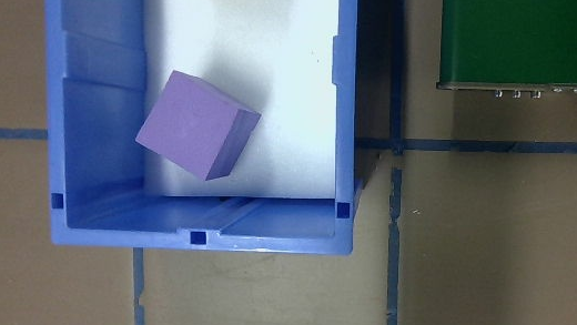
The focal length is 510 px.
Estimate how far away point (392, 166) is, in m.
0.459
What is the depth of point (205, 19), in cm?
42.3
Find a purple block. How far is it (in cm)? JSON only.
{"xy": [195, 124], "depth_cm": 37.2}
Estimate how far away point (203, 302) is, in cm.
48.3
